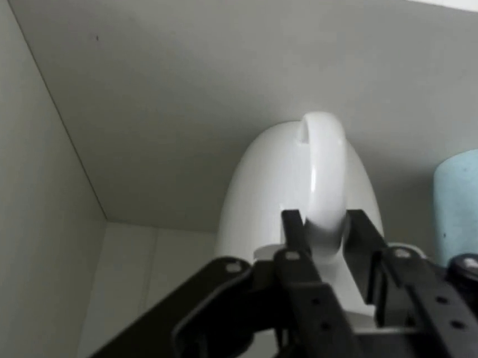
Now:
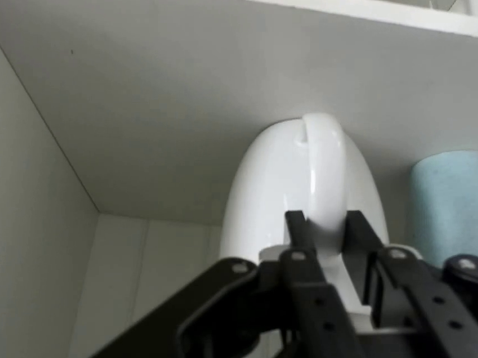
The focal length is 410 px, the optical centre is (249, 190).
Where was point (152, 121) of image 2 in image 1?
[172, 118]
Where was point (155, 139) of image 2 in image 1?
[173, 138]
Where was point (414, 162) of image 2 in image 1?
[438, 162]
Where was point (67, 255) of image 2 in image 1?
[76, 262]
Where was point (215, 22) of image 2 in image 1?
[247, 5]
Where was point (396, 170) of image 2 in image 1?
[419, 171]
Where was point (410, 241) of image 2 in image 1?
[437, 243]
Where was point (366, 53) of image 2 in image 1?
[400, 40]
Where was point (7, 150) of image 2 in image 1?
[23, 143]
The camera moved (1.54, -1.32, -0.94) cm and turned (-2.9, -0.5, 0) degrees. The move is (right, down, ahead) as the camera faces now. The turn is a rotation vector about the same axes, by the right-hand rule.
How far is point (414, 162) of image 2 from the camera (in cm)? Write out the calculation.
Match in image 1: (438, 162)
Lens distortion: small
Without the rotation = (438, 162) rotated by (2.9, 0.5, 0) degrees = (443, 141)
Shift in x = 443 - 414 = 29 px
Pixels from centre = 443 - 249 = 194 px
Depth = (focal length * move right - pixels from centre * move ahead) / shift = (410 * 1.54 - 194 * (-0.94)) / 29 = (631.4 - (-182.36)) / 29 = 813.76 / 29 = 28.1 cm
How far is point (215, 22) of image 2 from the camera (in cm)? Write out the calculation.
Match in image 1: (247, 5)
Lens distortion: small
Without the rotation = (247, 5) rotated by (2.9, 0.5, 0) degrees = (251, -21)
Shift in y = -21 - 22 = -43 px
Pixels from centre = -21 - 190 = -211 px
Depth = (focal length * move down - pixels from centre * move ahead) / shift = (410 * (-1.32) - (-211) * (-0.94)) / (-43) = (-541.2 - 198.34) / (-43) = -739.54 / (-43) = 17.2 cm
